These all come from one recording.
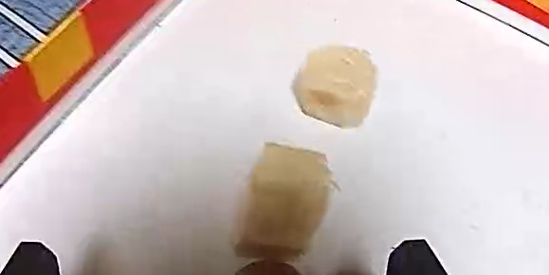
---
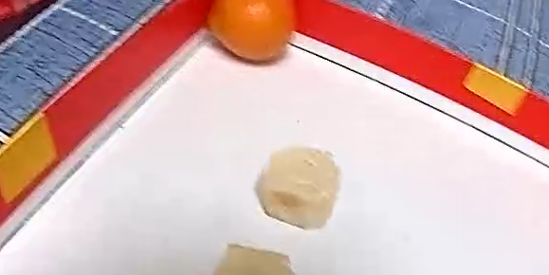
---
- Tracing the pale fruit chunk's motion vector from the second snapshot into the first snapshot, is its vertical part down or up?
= up
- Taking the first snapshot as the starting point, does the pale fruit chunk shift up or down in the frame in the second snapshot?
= down
